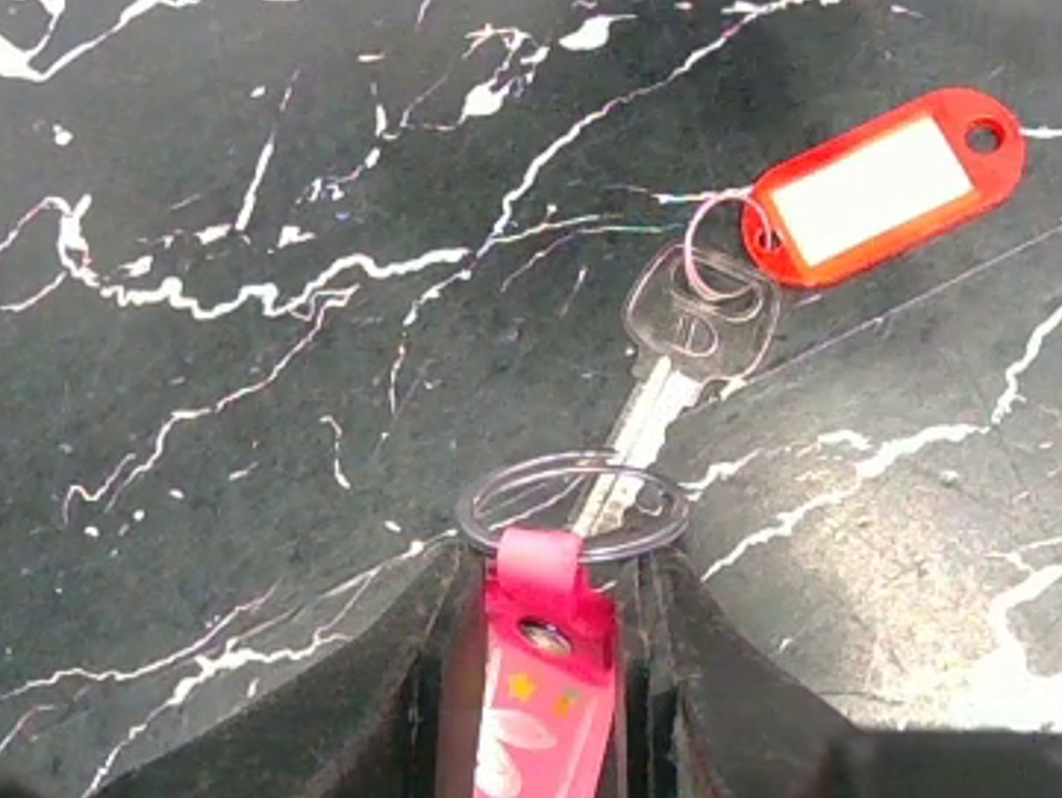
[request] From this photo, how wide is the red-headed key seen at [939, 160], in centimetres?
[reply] Around 2.2 centimetres
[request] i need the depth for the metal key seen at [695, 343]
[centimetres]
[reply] Around 19.3 centimetres
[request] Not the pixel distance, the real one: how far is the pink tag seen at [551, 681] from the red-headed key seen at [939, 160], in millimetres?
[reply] Around 107 millimetres
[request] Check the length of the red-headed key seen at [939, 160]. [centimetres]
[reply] Around 4.9 centimetres
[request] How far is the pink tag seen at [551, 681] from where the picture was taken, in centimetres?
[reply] Around 15.4 centimetres
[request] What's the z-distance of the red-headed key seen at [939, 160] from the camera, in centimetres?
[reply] Around 19.2 centimetres
